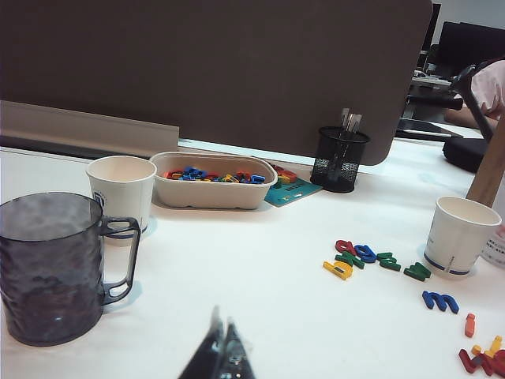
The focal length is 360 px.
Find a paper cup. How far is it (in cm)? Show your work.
Pixel: (461, 234)
Opposite edges: (451, 278), (471, 200)
Size in pixels = sqrt((471 - 451)^2 + (278 - 200)^2) = 81 px
True size ≈ 10.1 cm
Distance from the camera = focal length * true size / size in pixels = 360 * 10.1 / 81 = 44.9 cm
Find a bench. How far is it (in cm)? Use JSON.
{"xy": [237, 268], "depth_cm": 40.3}
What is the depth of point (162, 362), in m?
0.282
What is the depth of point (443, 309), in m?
0.385
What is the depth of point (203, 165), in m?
0.582
